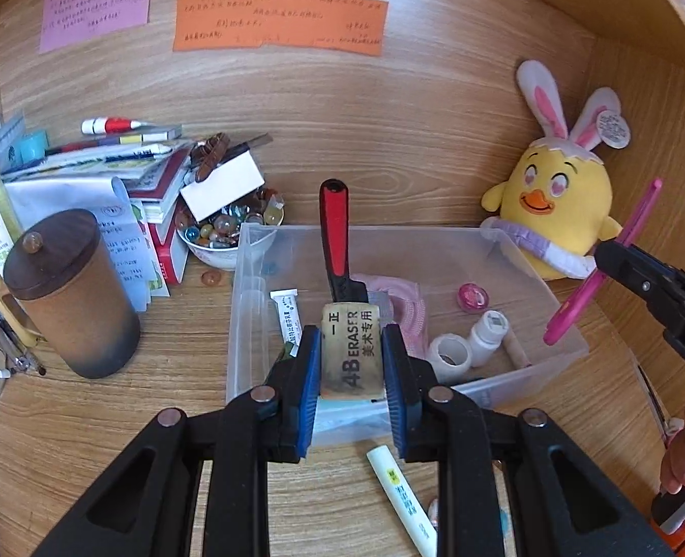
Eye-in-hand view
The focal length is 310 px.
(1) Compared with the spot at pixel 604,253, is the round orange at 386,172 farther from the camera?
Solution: Not in frame.
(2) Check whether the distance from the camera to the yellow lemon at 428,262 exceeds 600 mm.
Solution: Yellow lemon not found.
